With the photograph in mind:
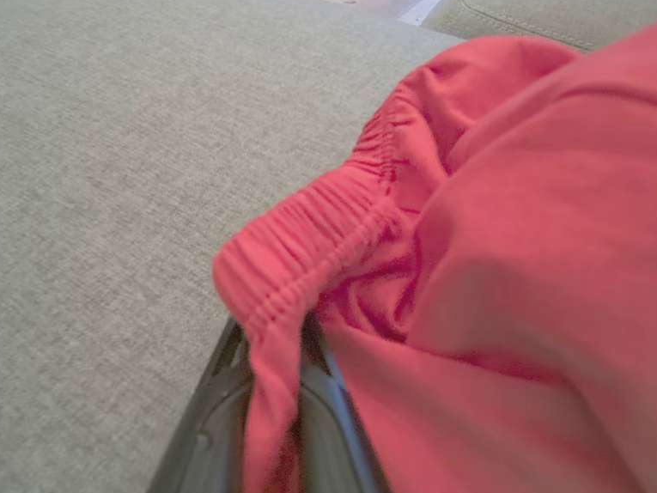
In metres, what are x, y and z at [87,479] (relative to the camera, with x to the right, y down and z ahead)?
(-0.050, 0.049, 0.078)

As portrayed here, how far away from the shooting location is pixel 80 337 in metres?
0.098

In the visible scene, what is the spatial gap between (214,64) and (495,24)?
297 mm

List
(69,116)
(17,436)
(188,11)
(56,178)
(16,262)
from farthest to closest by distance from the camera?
(188,11)
(69,116)
(56,178)
(16,262)
(17,436)

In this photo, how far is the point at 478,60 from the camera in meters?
0.142

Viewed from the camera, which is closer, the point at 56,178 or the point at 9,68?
the point at 56,178

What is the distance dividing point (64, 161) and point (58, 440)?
9.8 centimetres

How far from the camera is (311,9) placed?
0.268 metres

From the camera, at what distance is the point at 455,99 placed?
5.32 inches

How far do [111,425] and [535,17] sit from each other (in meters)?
0.437

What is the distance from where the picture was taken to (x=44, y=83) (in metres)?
0.171

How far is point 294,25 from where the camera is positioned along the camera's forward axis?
24.1cm

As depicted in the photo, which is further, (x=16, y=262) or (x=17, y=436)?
(x=16, y=262)

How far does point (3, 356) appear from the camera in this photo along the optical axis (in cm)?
9.2

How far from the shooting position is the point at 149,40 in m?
0.205

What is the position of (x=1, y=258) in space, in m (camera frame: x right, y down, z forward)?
(-0.095, 0.003, 0.110)

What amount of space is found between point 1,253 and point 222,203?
67mm

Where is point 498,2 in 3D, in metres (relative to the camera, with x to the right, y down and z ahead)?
(0.148, -0.215, 0.410)

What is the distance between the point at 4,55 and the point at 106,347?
17.8cm

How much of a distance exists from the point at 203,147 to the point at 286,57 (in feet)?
0.272

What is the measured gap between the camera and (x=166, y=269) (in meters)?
0.113

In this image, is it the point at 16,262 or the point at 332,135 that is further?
the point at 332,135

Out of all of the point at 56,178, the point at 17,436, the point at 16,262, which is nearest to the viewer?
the point at 17,436
